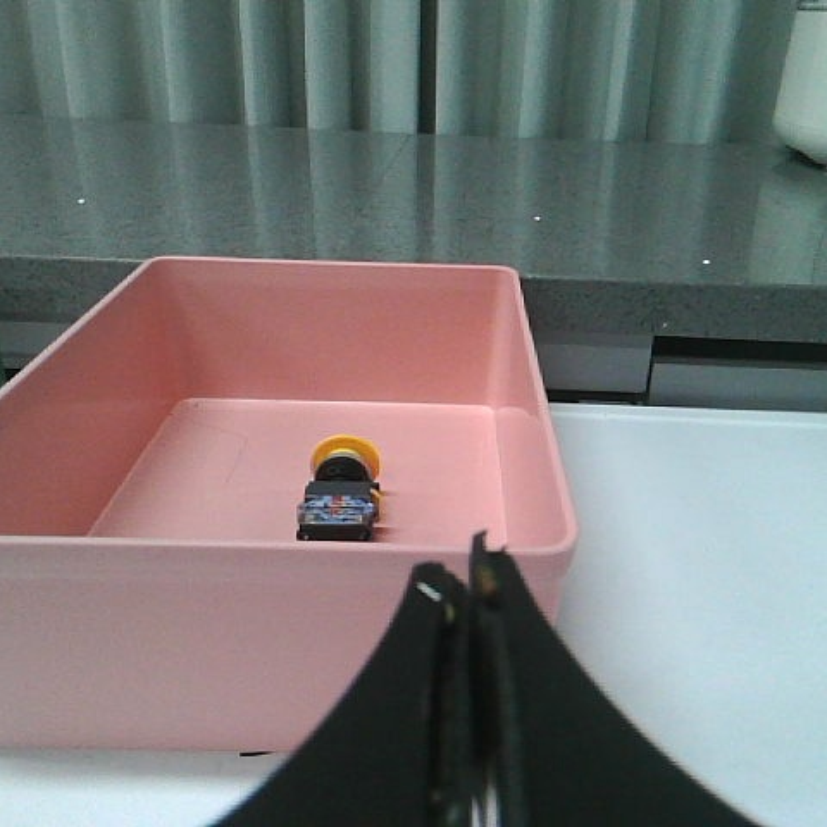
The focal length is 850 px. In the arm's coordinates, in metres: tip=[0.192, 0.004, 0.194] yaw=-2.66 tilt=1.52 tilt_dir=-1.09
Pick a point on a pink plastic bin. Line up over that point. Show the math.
Pink plastic bin: at (7, 640)
Spot straight below the gripper: below the picture
Offset right in the picture ≈ -0.155 m
Offset up in the picture ≈ 0.140 m
Picture right, in the arm's axes = (cos(yaw), sin(yaw)) = (cos(-2.66), sin(-2.66)) = (-0.886, -0.463)
Picture up, in the arm's axes = (-sin(yaw), cos(yaw)) = (0.463, -0.886)
Move = offset right × picture right + offset up × picture up = -0.155 × (-0.886, -0.463) + 0.140 × (0.463, -0.886) = (0.202, -0.052) m
Goal = tip + move = (0.192, 0.004) + (0.202, -0.052) = (0.394, -0.048) m
Length of the move = √(0.202² + (-0.052)²) = 0.209 m
Lined up before the move (within 0.02 m)? 0.209 ≥ 0.02, so no
